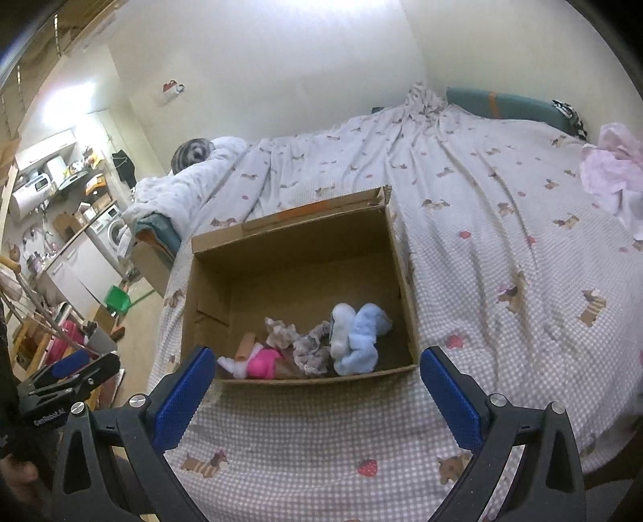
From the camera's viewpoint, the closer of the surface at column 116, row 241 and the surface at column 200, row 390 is the surface at column 200, row 390.
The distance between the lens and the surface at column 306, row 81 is 49.9 in.
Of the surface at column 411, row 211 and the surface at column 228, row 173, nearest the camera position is the surface at column 411, row 211.
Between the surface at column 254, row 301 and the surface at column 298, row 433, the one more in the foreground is the surface at column 298, row 433.
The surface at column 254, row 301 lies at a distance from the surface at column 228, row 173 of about 31.4 in.
